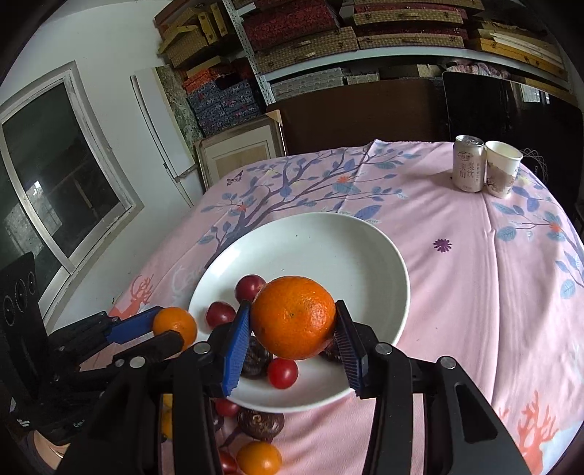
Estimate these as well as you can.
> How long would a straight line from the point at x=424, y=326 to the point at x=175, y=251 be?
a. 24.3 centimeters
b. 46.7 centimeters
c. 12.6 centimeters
b. 46.7 centimeters
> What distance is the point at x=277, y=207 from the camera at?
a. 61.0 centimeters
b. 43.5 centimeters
b. 43.5 centimeters
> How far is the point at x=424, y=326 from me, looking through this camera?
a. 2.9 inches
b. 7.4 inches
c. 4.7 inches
b. 7.4 inches
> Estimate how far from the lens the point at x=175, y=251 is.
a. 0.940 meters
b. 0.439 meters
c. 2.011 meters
b. 0.439 meters
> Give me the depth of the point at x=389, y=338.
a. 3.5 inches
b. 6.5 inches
b. 6.5 inches
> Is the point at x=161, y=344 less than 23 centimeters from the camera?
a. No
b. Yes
b. Yes
